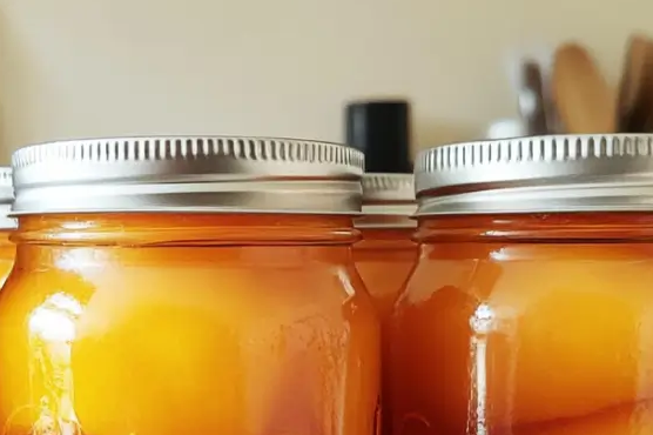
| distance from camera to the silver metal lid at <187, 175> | 37.2 centimetres |
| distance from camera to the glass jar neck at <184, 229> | 37.8 centimetres |
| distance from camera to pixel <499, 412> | 39.9 centimetres |
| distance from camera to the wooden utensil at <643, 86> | 67.5 centimetres |
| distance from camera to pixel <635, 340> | 38.7 centimetres |
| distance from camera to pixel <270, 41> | 68.4 centimetres |
